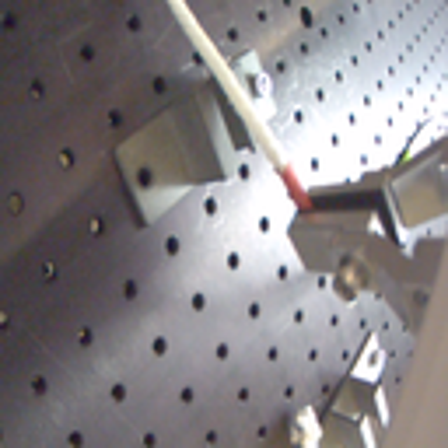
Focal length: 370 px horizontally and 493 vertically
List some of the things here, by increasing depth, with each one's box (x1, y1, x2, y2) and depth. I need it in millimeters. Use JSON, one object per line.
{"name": "grey metal bracket", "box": [116, 52, 276, 224], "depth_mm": 147}
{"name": "grey metal bracket", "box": [290, 332, 388, 448], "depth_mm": 239}

